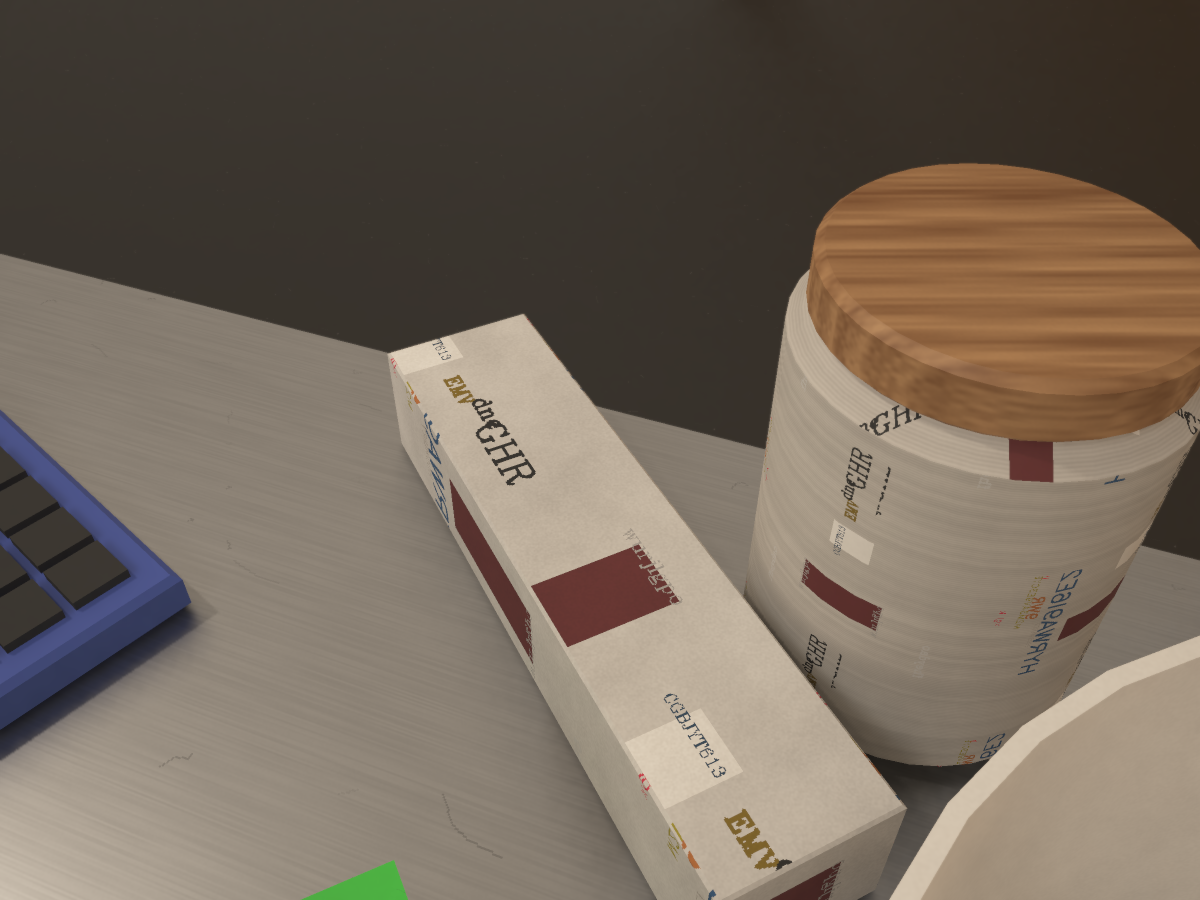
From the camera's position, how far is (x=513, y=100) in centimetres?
249.6

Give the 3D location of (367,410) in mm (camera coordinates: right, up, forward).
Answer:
(-79, 13, 372)

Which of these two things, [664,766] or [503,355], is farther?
[503,355]

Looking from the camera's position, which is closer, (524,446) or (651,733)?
(651,733)

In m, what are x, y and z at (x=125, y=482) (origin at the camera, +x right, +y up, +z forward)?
(-0.150, -0.010, 0.347)

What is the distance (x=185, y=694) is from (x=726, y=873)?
6.08 inches

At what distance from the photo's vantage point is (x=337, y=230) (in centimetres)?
209.3

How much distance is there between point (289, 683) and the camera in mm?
292

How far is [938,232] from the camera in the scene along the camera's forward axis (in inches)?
8.90

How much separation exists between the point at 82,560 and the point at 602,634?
0.15 m

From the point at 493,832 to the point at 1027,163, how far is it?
2.34m

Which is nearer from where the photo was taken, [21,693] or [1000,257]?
[1000,257]

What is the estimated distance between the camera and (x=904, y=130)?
2.40 m

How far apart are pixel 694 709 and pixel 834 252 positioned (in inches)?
4.04

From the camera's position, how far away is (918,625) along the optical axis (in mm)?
235

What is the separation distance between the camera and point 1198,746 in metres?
0.18

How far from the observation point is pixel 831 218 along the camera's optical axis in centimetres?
23.0
